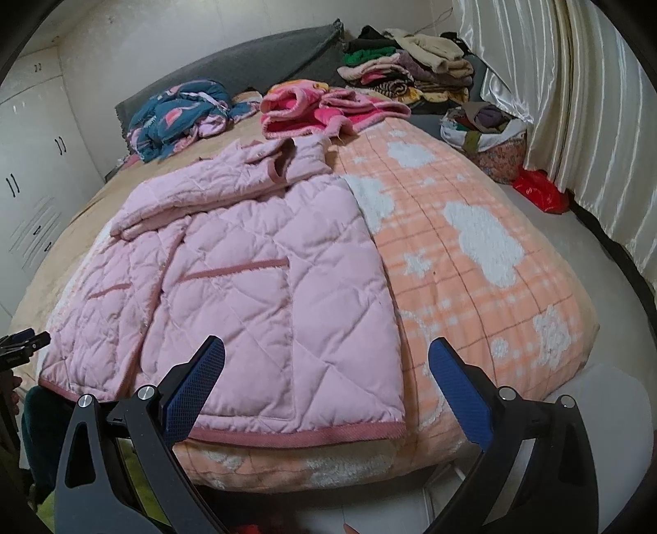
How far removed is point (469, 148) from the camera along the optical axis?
112.9 cm

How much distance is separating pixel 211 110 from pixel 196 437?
139.9cm

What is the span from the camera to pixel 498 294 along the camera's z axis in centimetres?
22.4

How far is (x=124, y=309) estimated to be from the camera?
0.843 ft

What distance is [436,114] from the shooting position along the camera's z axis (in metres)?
1.349

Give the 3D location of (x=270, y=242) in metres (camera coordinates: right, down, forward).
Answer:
(-0.066, -0.032, 0.289)

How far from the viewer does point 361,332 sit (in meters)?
0.192

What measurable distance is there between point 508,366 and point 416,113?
5.497ft

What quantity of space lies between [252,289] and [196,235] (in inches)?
6.55

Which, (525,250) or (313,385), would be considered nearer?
(313,385)

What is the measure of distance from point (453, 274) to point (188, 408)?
0.864ft

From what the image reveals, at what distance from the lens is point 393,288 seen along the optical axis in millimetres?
252

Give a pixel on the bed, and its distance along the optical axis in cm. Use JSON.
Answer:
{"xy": [472, 267], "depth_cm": 25.2}

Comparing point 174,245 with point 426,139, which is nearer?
point 174,245

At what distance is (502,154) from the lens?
1025 millimetres

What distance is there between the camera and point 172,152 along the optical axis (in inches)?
40.66

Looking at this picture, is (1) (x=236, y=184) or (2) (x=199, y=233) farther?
(1) (x=236, y=184)

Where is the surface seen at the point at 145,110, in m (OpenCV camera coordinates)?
(-1.299, -1.137, 1.163)
